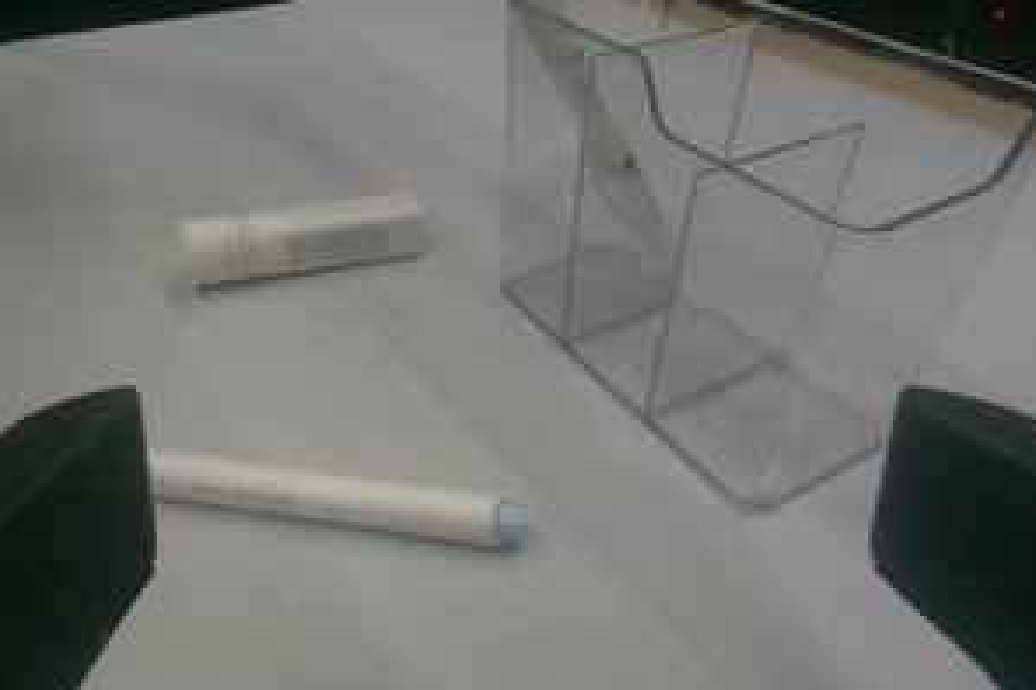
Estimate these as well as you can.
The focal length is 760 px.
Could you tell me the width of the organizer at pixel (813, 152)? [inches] Approx. 5.1 inches.
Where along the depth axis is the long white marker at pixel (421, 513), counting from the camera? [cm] Approx. 19.0 centimetres.
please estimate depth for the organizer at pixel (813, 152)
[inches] Approx. 7.5 inches.
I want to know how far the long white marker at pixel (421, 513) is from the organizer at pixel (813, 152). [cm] Approx. 13.3 centimetres.
